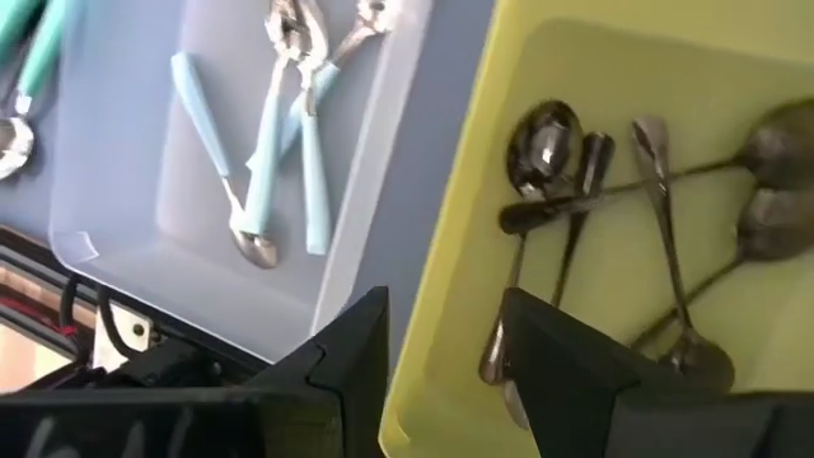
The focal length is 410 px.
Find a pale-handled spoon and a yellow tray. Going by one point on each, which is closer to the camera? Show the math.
Pale-handled spoon: pixel (258, 249), depth: about 29.4 cm
Yellow tray: pixel (693, 61), depth: about 20.4 cm
Compare the depths: 20.4 < 29.4
Answer: yellow tray
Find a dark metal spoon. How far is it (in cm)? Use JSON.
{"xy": [696, 358], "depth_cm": 22.4}
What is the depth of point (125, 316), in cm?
30.3
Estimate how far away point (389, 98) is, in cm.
25.0
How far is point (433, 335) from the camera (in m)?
0.270
